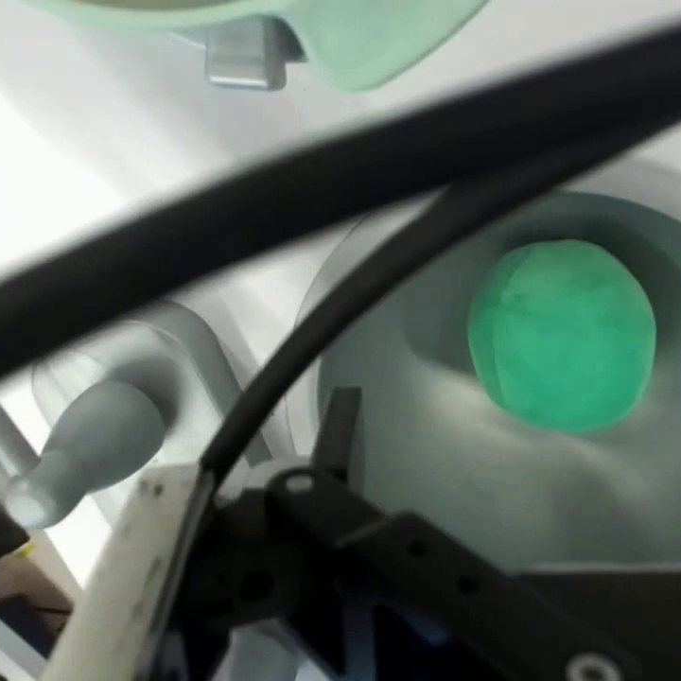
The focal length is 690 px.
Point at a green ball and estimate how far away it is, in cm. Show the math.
Location: (563, 327)
Edges: (541, 426), (582, 242)
Span in the image = sqrt((582 - 541)^2 + (426 - 242)^2) = 189 px
Actual span ≈ 5.9 cm
Depth = focal length * actual span / span in the image = 690 * 5.9 / 189 = 21.5 cm
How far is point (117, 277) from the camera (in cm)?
6.9
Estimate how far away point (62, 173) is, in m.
0.200
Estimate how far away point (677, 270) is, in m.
0.206
